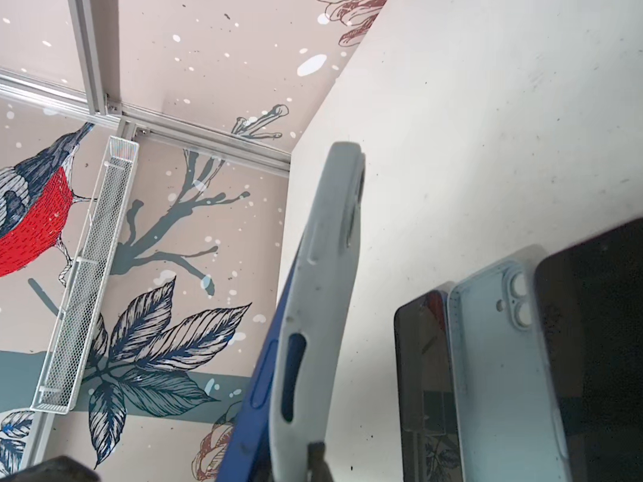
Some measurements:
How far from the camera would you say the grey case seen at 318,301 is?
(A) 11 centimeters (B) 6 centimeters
A

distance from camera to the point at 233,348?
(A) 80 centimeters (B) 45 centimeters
A

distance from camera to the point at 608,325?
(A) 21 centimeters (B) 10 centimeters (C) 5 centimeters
A

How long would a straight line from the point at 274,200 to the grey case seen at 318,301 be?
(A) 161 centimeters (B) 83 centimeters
B

